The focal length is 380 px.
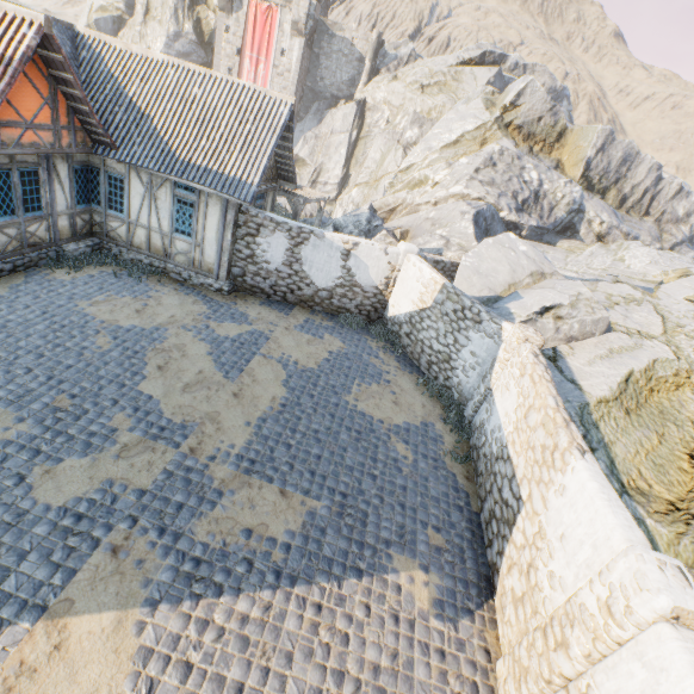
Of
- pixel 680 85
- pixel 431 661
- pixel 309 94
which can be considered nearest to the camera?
pixel 431 661

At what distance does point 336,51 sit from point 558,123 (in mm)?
24778

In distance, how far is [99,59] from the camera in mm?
12473

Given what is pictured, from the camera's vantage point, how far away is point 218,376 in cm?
977

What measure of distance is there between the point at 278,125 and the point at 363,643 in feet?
44.4

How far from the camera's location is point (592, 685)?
434cm

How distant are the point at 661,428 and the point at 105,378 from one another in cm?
1296

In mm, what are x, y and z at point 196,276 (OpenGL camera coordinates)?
(-5361, 2510, -13495)

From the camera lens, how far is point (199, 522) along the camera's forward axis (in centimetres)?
641

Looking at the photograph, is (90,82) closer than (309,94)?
Yes

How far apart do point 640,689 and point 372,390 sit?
8.03 metres

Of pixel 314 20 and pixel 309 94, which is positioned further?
pixel 309 94

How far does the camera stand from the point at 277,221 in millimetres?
12903

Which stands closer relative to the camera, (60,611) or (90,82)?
(60,611)

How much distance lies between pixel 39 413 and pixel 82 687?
4.91m

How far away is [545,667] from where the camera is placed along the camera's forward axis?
4.90 m

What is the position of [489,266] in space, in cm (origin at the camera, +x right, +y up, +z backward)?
(529, 298, -1429)

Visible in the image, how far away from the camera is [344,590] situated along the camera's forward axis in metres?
6.16

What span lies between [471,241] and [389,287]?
5322mm

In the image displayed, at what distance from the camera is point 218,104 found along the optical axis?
12.3m

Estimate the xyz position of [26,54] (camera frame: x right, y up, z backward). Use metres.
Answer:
(-7.05, 6.44, -8.37)

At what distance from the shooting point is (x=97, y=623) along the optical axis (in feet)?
16.1

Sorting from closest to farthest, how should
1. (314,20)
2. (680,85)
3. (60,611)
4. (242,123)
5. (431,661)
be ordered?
(60,611), (431,661), (242,123), (314,20), (680,85)
